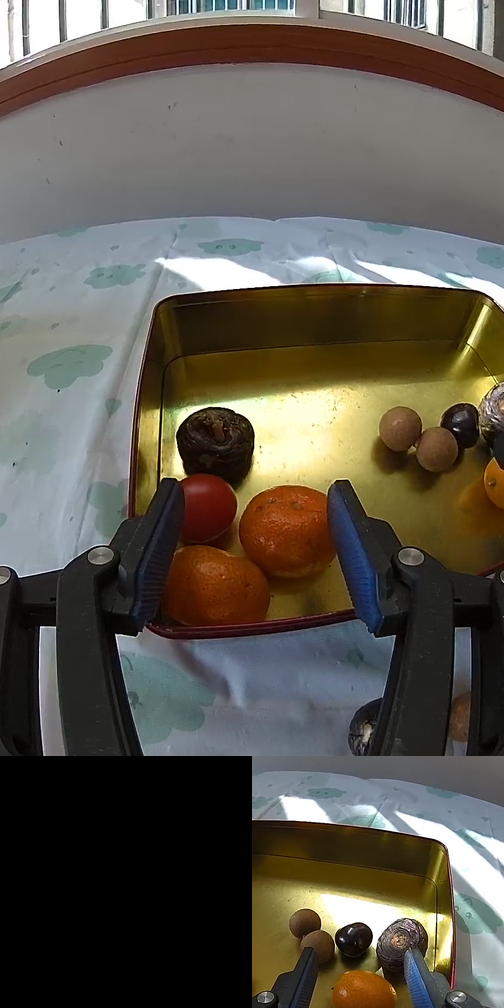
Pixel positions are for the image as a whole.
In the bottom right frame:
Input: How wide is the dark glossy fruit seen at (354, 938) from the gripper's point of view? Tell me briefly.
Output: Maybe 27 millimeters.
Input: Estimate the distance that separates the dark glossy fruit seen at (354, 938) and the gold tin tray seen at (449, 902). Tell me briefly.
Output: Close to 71 millimeters.
